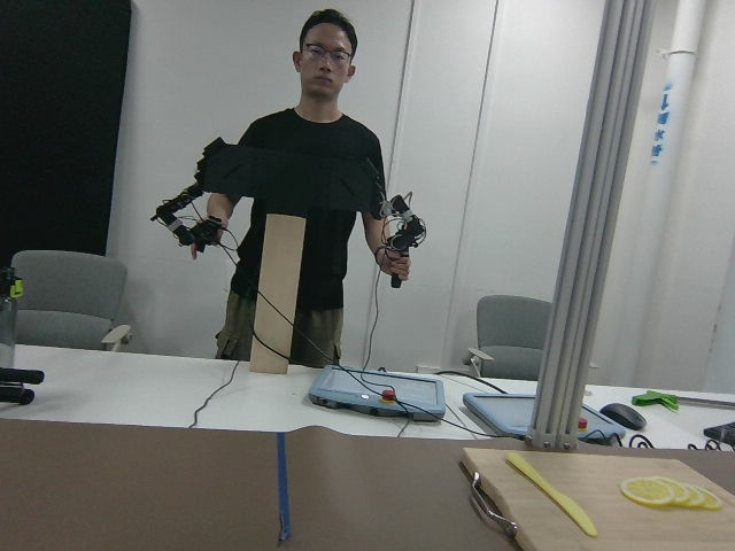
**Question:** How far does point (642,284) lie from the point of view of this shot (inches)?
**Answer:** Its depth is about 95.6 inches.

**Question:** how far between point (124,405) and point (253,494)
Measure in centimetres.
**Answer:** Best guess: 51.4 centimetres.

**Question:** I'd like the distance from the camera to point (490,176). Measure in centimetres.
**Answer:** About 228.0 centimetres.

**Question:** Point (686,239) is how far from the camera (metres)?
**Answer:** Looks like 2.311 metres.

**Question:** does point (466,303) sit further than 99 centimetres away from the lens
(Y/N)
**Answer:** Y

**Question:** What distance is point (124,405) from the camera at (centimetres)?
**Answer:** Roughly 93.0 centimetres.

